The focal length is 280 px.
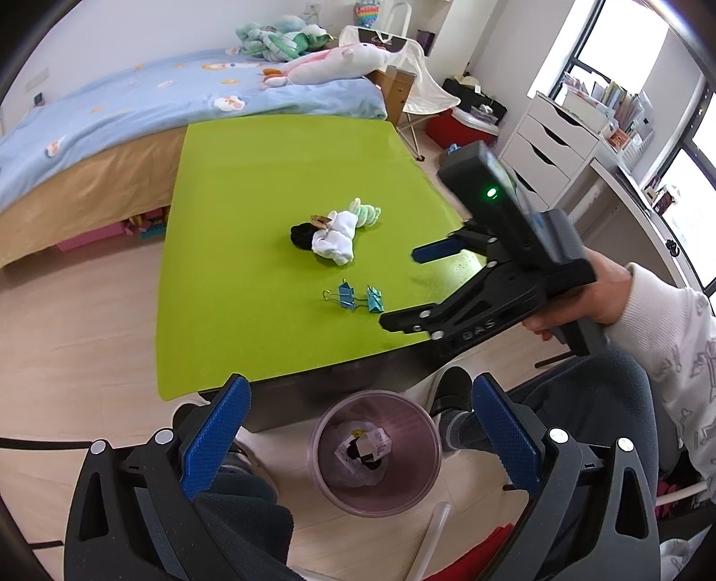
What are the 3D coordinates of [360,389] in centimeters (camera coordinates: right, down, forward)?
(-0.1, 14.0, 43.0)

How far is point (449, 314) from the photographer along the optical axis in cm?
18.1

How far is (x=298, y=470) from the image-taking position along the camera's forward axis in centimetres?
49.6

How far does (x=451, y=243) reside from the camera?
0.816ft

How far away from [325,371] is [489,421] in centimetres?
19.1

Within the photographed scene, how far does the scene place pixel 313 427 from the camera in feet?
1.817

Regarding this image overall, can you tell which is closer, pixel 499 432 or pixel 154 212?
pixel 499 432

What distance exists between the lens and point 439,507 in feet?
1.630

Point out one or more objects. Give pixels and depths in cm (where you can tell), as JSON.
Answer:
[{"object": "small white printed carton", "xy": [374, 445], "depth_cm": 51.5}, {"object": "translucent pinkish bin", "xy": [322, 465]}]

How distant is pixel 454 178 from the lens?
13.0 cm

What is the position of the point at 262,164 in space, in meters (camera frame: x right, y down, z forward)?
(-0.163, -0.228, 0.391)

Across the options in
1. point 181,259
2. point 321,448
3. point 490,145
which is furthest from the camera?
point 490,145

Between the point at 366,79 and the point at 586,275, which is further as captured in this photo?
the point at 366,79

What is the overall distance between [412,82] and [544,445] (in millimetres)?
787

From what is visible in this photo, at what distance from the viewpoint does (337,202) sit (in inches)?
14.81

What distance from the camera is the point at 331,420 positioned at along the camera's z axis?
501 millimetres

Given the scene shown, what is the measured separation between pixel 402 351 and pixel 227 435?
231mm

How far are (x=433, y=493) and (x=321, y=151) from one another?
0.779 meters
